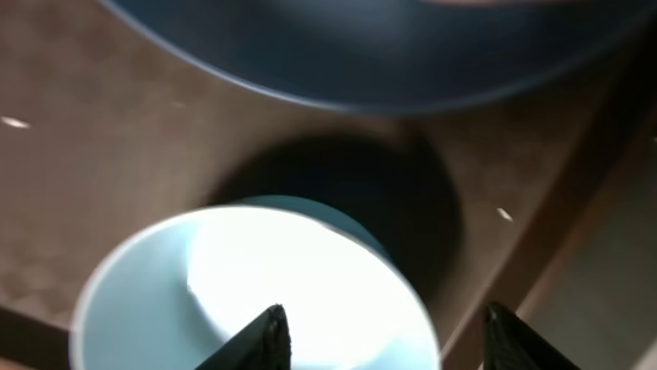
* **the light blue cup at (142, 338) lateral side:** left
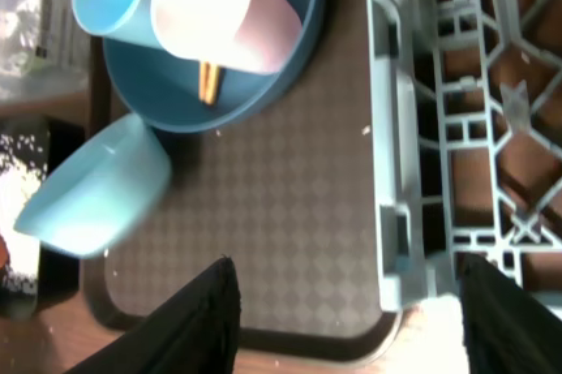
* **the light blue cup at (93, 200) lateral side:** left
